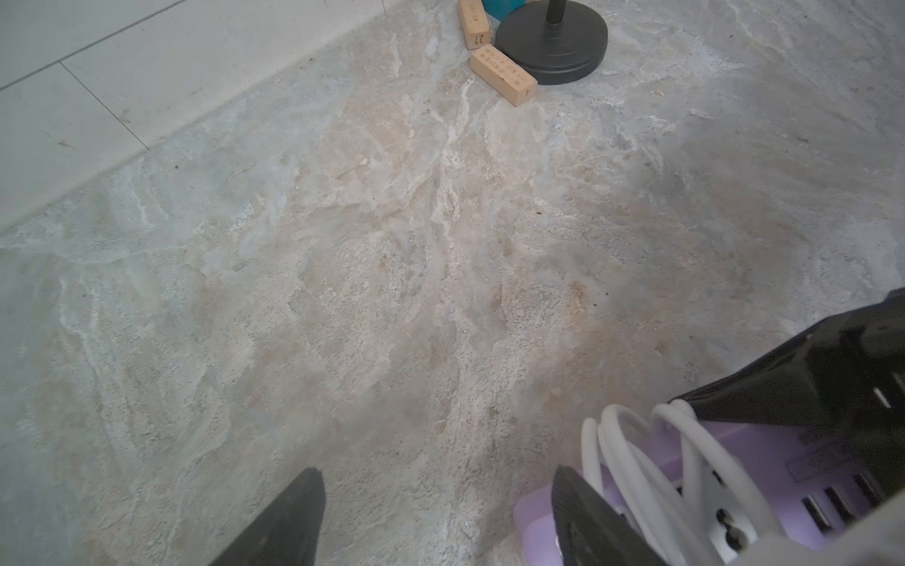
**Question:** how far ahead of the gripper tips is the black stand seen at 551,36 along its axis
Report lengths in cm.
**Answer:** Counting only the direction the gripper points, the black stand seen at 551,36 is ahead of the jaw tips by 33.5 cm.

**Question:** Looking at this wrist-camera photo, should the end effector go up or down to be pointed right at the black stand seen at 551,36?
**Answer:** In the gripper's camera frame, the direction toward the black stand seen at 551,36 is up.

**Question:** The gripper must shift which way to line up with the black stand seen at 551,36, left or right?
**Answer:** In the photo, the black stand seen at 551,36 is found to the right of the gripper.

